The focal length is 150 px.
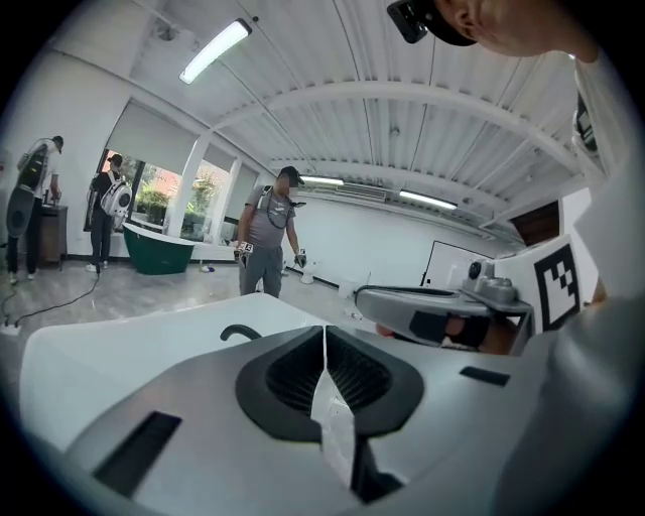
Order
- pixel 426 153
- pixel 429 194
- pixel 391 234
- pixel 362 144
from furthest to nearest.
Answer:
pixel 391 234, pixel 429 194, pixel 362 144, pixel 426 153

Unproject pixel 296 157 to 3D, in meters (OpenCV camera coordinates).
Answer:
(-0.622, -2.277, 3.198)

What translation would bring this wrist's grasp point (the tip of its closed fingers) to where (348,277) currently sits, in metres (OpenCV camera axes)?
(0.719, 0.629, 4.253)

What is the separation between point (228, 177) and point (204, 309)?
11.515 ft

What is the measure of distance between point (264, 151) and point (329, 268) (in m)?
3.62

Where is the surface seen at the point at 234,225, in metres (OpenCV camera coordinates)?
(-2.459, -0.806, 3.818)

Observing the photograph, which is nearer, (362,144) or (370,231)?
(362,144)

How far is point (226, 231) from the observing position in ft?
11.95

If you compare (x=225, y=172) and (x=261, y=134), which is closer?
(x=261, y=134)

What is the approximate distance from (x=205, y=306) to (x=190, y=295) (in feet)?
4.99

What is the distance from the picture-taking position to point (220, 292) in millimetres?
2147

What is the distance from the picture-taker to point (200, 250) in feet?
9.39

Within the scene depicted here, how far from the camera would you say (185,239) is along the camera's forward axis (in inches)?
105.62

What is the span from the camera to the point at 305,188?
15.253ft

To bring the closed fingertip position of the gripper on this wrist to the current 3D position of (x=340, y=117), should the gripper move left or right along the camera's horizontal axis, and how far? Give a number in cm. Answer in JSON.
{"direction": "right", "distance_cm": 23.1}

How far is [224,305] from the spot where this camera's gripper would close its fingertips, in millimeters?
1083

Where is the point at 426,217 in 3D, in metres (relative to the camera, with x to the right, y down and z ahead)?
(2.689, -0.967, 3.449)

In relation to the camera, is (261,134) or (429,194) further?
(429,194)

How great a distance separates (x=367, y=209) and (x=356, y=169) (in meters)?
1.56

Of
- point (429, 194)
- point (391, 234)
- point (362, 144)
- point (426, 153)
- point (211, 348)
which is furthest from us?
point (391, 234)

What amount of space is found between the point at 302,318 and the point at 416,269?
3.78 metres

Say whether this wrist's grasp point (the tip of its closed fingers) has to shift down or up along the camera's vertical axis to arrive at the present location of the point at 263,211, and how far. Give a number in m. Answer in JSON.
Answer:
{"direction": "up", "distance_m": 0.437}

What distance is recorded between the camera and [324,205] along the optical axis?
15.067 ft

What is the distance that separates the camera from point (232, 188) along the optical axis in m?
3.16

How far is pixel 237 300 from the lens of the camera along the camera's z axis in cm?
101.4

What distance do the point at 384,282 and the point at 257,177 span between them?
4.61m

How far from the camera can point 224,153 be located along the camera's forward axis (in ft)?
8.76
